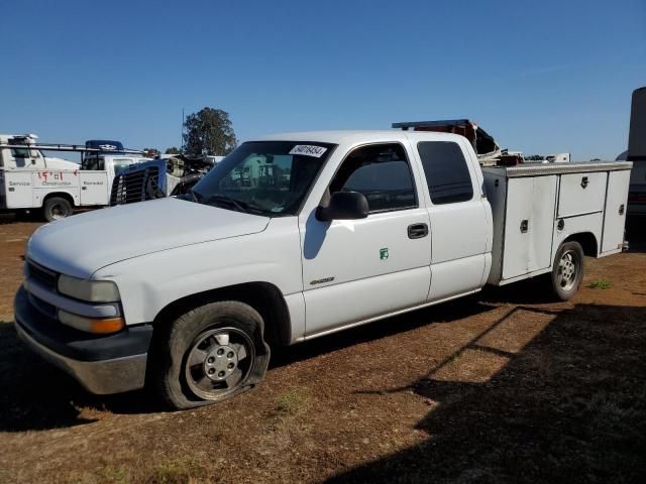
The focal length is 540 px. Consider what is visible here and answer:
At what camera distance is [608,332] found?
5258 millimetres

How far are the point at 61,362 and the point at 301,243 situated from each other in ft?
5.55

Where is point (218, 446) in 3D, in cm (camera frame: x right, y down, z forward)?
(-62, 121, 317)

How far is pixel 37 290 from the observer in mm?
3504

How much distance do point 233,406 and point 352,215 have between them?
1562 mm

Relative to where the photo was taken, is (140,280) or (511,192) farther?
(511,192)

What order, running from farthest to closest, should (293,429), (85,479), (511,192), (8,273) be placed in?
(8,273) > (511,192) > (293,429) > (85,479)

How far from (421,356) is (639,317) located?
279 cm

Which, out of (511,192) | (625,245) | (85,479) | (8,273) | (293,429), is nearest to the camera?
(85,479)

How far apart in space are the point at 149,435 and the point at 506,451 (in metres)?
2.14

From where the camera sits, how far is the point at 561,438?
3.26 metres

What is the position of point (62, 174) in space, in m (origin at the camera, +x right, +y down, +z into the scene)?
(-7.34, -1.89, 15.08)

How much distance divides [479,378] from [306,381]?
1.35 meters

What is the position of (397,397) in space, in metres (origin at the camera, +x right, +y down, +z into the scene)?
(0.53, 1.11, 3.83)

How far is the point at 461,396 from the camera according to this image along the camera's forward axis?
12.6 ft

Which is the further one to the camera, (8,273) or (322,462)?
(8,273)

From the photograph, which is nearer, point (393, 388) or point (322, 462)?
point (322, 462)

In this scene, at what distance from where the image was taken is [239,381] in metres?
3.81

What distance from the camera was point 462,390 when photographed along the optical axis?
394 centimetres

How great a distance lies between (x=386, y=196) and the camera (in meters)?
4.38

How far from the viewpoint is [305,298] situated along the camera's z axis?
153 inches

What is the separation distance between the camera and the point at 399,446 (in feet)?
10.5

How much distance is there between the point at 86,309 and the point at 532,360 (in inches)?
138
